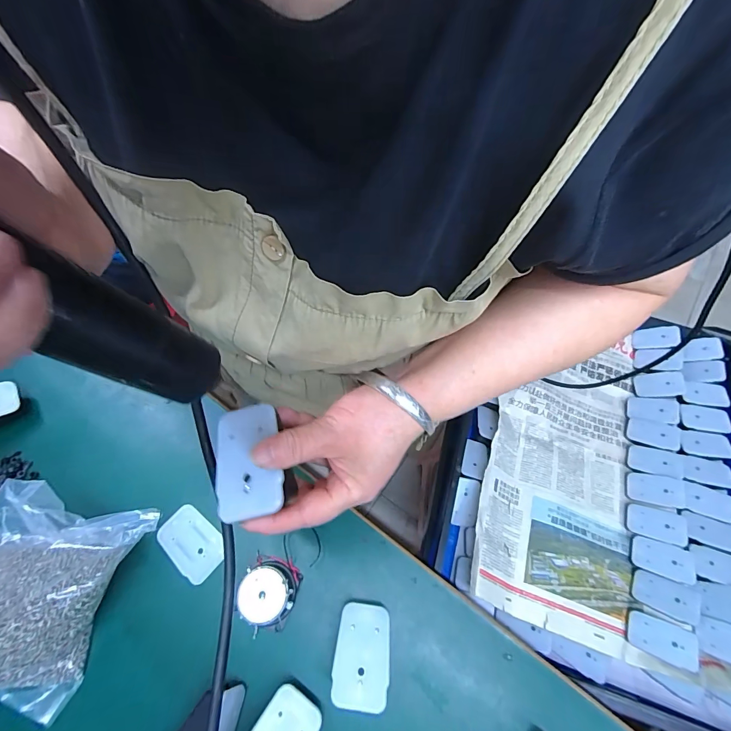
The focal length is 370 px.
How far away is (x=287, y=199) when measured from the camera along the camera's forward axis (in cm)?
17.7

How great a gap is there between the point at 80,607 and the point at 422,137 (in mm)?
425

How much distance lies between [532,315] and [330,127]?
17.0 cm

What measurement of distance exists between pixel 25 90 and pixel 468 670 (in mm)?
493

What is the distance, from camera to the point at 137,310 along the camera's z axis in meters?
0.16

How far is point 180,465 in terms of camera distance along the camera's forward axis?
16.10 inches

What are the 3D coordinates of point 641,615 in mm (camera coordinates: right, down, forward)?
(359, 324, 474)

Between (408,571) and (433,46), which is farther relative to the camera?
(408,571)

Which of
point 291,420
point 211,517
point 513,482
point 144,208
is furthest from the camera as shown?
point 513,482

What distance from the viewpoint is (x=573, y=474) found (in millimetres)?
574

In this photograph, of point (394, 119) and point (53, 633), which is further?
point (53, 633)

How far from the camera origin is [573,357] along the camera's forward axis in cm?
25.2

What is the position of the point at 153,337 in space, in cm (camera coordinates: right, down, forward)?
(-9.6, -1.3, 16.6)

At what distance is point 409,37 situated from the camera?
11.8 centimetres

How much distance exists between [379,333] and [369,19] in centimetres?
12.7

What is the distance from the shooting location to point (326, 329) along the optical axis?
202 millimetres

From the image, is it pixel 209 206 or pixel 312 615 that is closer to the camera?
pixel 209 206

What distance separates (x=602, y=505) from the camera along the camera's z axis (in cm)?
55.5

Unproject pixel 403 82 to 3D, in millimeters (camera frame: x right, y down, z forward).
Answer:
(13, -98, 127)

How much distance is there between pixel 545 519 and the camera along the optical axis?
0.54m

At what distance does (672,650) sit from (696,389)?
0.41 m

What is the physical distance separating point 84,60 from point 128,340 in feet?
0.38

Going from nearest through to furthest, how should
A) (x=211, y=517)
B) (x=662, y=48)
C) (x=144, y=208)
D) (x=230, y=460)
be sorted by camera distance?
1. (x=662, y=48)
2. (x=144, y=208)
3. (x=230, y=460)
4. (x=211, y=517)
